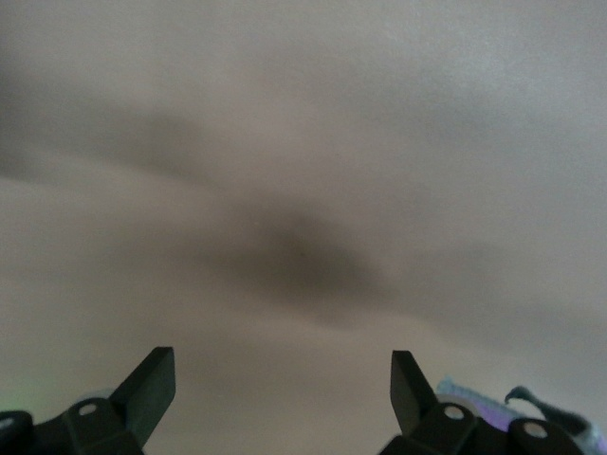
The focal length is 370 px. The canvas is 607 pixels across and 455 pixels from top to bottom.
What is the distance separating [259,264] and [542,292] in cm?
31.9

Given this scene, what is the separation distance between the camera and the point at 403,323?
407 mm

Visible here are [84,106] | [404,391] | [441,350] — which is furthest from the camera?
[441,350]

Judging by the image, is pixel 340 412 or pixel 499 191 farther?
pixel 340 412

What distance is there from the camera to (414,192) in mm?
320

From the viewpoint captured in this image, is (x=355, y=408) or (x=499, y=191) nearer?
(x=499, y=191)

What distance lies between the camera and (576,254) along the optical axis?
0.386 meters

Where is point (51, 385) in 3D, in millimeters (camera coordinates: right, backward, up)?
(-271, -388, -164)

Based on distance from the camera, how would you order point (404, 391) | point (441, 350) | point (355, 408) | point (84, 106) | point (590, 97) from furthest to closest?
point (355, 408)
point (441, 350)
point (590, 97)
point (84, 106)
point (404, 391)

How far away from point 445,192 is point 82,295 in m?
0.339

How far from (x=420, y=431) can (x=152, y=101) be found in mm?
254

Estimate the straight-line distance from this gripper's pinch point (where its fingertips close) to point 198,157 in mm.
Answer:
180

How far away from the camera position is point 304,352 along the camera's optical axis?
41.1cm

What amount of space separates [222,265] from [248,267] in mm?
23

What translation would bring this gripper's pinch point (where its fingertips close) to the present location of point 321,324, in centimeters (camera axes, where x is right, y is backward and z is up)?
(2.7, -22.7, -3.7)

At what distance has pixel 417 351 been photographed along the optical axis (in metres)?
0.436

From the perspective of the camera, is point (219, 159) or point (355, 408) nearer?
point (219, 159)

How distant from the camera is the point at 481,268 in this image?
1.242 ft

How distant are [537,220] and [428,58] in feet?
0.658

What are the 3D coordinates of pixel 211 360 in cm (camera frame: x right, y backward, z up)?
(-10.3, -39.9, -14.1)

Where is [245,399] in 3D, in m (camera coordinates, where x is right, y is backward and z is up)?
(-0.074, -0.443, -0.203)

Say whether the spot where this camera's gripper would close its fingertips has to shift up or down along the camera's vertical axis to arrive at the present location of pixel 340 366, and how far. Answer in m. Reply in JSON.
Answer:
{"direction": "down", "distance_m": 0.097}

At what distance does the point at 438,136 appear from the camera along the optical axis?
29.5 cm

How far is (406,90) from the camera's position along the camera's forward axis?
272mm

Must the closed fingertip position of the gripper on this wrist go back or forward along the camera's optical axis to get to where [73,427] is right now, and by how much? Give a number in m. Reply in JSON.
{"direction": "back", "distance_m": 0.068}

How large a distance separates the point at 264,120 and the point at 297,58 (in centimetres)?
4.9

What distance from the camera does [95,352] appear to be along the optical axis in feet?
1.218
